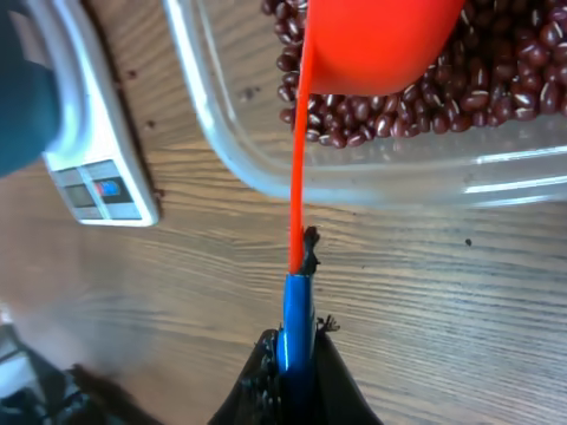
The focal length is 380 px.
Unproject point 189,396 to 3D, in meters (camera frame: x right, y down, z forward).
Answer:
(-0.105, 0.207, 0.437)

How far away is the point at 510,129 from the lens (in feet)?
0.380

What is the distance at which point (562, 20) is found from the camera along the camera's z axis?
10.1 cm

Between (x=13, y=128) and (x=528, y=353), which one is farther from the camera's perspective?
(x=13, y=128)

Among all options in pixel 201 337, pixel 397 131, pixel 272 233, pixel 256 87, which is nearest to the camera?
pixel 397 131

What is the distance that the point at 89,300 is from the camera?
0.548 metres

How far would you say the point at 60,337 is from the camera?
727mm

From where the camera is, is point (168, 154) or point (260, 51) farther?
point (168, 154)

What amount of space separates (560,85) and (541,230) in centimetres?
6.9

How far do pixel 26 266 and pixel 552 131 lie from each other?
81.5cm

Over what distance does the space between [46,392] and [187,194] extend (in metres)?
0.581

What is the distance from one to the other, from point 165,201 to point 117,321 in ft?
0.843

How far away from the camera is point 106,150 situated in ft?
1.040

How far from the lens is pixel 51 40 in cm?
28.1

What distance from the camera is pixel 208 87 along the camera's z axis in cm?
14.3

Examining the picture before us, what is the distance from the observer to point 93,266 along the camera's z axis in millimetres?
490

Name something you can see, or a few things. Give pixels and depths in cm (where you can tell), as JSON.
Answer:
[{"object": "beans", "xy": [523, 59], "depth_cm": 10.9}, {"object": "clear container", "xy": [428, 165]}, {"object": "red scoop", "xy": [375, 43]}]

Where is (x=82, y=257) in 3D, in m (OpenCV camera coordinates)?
(-0.259, 0.059, 0.508)
